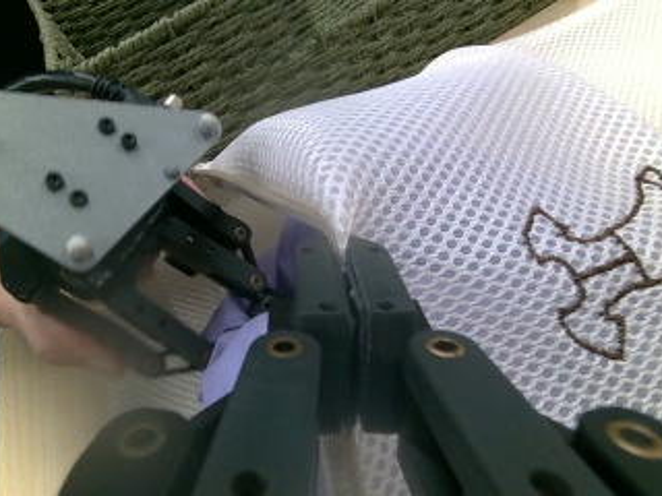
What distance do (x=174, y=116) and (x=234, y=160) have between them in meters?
0.049

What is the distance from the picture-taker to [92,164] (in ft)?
0.415

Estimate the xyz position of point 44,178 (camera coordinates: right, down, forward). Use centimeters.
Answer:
(-8.2, -2.0, 12.1)

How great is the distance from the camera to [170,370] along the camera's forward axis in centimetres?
17.9

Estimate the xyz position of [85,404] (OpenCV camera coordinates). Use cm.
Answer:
(-13.6, 8.7, 23.9)

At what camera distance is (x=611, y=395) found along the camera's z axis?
14.1 cm

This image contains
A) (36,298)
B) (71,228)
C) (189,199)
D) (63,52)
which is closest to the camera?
(71,228)

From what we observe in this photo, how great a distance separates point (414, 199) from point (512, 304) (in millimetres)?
47

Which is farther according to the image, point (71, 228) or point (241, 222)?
point (241, 222)

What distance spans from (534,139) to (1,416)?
0.317m

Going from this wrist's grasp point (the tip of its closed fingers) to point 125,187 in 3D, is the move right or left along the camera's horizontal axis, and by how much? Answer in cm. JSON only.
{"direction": "left", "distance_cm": 6.3}

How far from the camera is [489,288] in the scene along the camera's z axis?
0.497ft

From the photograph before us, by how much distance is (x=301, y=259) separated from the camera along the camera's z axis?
0.102 m

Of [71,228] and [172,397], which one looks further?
[172,397]

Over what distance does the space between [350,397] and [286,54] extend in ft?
0.797

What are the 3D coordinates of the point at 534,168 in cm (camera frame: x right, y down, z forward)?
(8.0, -3.1, 18.3)

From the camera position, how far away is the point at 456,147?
17.5 centimetres

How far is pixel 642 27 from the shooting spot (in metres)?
0.288

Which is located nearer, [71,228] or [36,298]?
[71,228]

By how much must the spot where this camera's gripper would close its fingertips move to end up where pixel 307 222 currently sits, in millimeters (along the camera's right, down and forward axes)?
(-9, -15, 44)

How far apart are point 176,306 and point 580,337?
184mm

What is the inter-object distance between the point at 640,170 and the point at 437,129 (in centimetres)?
8.9

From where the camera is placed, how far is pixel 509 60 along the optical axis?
8.31 inches

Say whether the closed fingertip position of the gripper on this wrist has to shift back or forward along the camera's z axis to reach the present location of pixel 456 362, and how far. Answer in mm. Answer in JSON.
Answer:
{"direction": "back", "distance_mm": 44}

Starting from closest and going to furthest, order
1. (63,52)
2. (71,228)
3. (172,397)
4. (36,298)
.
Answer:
(71,228) → (36,298) → (172,397) → (63,52)

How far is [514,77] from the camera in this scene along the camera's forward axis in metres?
0.203

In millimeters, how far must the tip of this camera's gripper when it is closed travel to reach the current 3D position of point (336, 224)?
21
